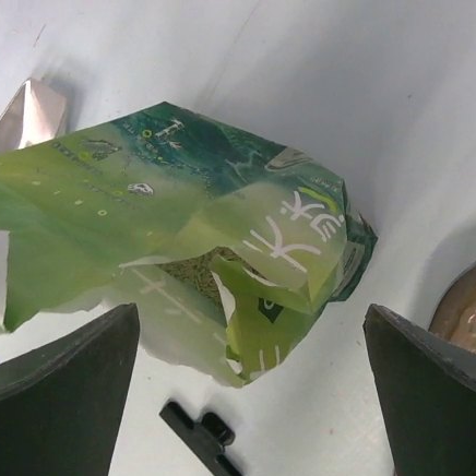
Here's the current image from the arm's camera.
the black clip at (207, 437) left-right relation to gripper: left
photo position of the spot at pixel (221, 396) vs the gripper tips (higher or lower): lower
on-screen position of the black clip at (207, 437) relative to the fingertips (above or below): below
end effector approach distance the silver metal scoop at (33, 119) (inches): 12.3
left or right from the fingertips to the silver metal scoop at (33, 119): left
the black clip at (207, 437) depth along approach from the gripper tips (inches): 1.6
